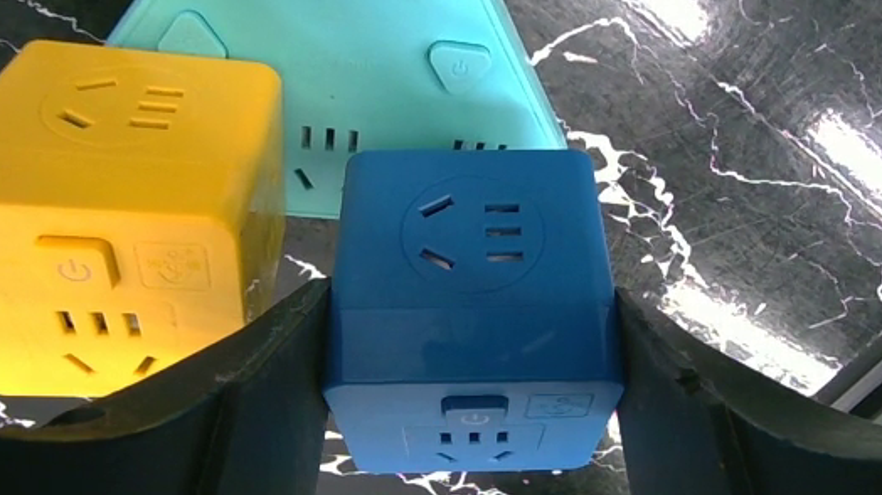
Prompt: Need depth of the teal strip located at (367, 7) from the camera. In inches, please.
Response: The depth is 6.2 inches.

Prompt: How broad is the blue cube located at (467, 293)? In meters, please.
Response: Close to 0.056 meters.

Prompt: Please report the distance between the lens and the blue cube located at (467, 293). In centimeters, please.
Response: Roughly 13.1 centimeters.

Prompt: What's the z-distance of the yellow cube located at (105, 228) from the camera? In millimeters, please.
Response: I'd say 118 millimeters.

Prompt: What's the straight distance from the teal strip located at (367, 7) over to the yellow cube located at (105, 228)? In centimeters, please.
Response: Estimated: 7.7 centimeters.

